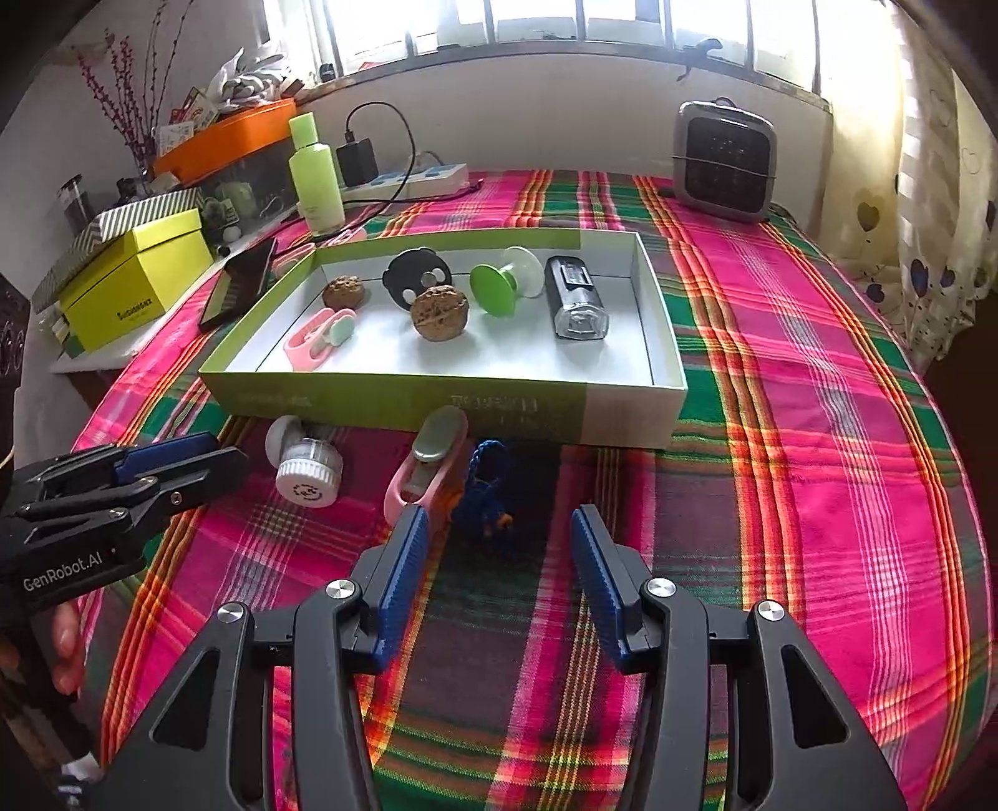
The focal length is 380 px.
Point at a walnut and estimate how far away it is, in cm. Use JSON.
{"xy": [438, 314], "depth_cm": 19.4}
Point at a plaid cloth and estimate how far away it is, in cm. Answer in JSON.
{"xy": [809, 483], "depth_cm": 12.7}
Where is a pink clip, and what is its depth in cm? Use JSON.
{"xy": [327, 327], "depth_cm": 20.9}
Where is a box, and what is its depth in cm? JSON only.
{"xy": [521, 381], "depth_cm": 13.3}
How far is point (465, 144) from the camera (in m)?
0.517
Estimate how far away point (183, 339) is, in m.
0.279
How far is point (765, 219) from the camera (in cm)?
33.4
